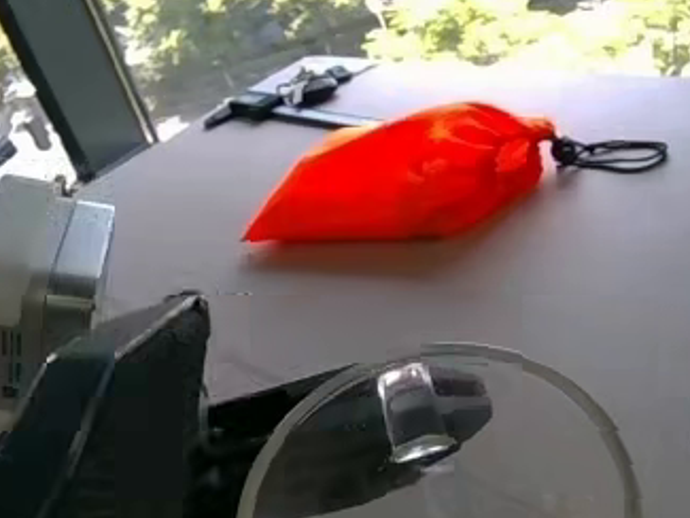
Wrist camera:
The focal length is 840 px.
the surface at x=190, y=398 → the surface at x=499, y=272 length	39.7 cm
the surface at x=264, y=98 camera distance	80.0 cm
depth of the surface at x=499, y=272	47.6 cm
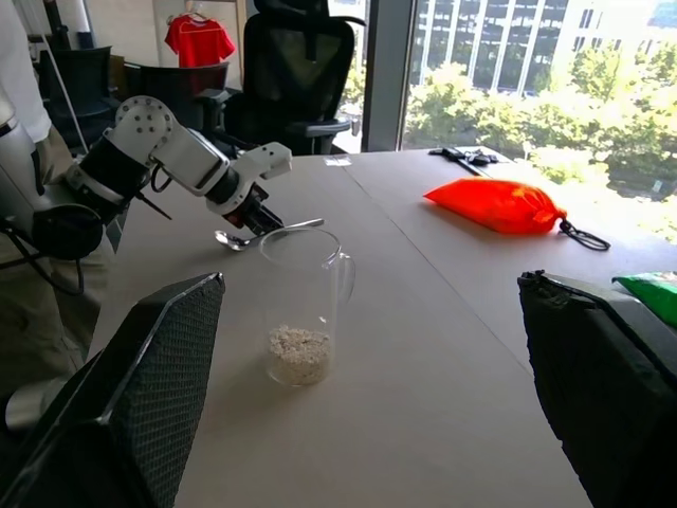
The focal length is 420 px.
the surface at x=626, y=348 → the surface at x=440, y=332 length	38.7 cm
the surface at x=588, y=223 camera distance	64.9 cm
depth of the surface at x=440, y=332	43.9 cm
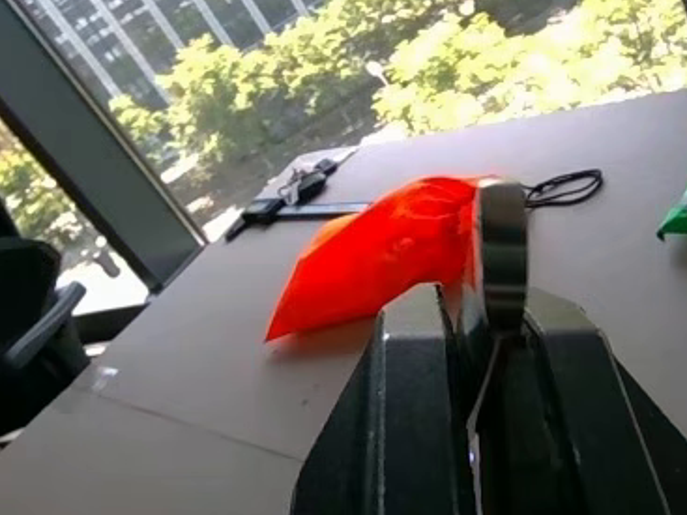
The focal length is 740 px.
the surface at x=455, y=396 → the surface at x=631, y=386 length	1.7 cm
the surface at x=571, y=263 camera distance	47.4 cm
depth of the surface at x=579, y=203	51.6 cm
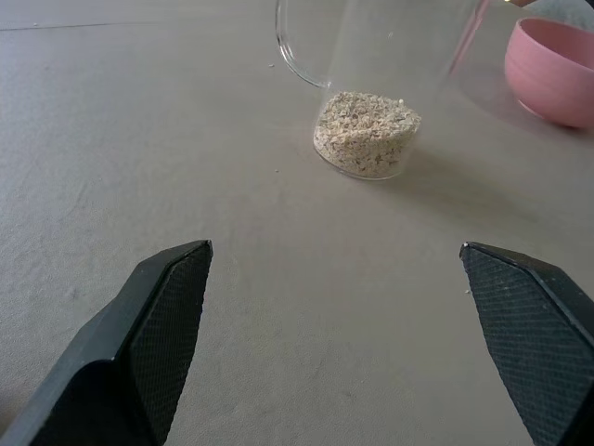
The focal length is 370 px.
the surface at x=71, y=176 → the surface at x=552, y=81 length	33.7 cm
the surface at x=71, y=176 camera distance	17.4 cm
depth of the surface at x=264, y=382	13.0 cm
